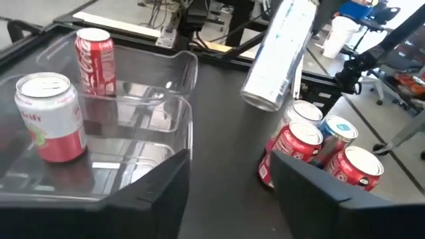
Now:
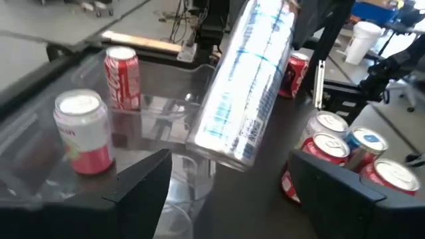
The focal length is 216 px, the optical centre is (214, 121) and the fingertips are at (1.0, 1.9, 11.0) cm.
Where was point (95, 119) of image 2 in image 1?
[63, 103]
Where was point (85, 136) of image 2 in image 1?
[52, 122]
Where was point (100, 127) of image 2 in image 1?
[70, 113]
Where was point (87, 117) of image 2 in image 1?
[54, 102]
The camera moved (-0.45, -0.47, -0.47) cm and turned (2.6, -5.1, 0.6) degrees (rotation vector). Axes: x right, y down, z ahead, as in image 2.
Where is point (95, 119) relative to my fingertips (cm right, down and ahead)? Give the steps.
In image 1: (63, 103)
Lens distortion: small
Corrected for the turn = (63, 103) rotated by (-2.6, 5.1, -0.6) degrees = (90, 115)
Parallax in x = 90 - 95 = -5 px, too small to triangulate
Estimated depth ≈ 29.7 cm
Right of the camera = (x - centre x) × depth / focal length = (95 - 214) × 29.7 / 216 = -16.4 cm
Down from the camera = (y - centre y) × depth / focal length = (119 - 121) × 29.7 / 216 = -0.3 cm
Offset = (right, down, depth) - fingertips = (-16.4, -0.3, 29.7) - (1.0, 1.9, 11.0) = (-17.4, -2.2, 18.7) cm
Between the fingers? no
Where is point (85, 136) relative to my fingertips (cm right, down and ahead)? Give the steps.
In image 1: (52, 122)
Lens distortion: small
Corrected for the turn = (52, 122) rotated by (-2.6, 5.1, -0.6) degrees = (80, 133)
Parallax in x = 80 - 85 = -5 px, too small to triangulate
Estimated depth ≈ 29.7 cm
Right of the camera ≈ -18.0 cm
Down from the camera ≈ 2.1 cm
Offset = (right, down, depth) - fingertips = (-18.0, 2.1, 29.7) - (1.0, 1.9, 11.0) = (-19.0, 0.2, 18.7) cm
Between the fingers? no
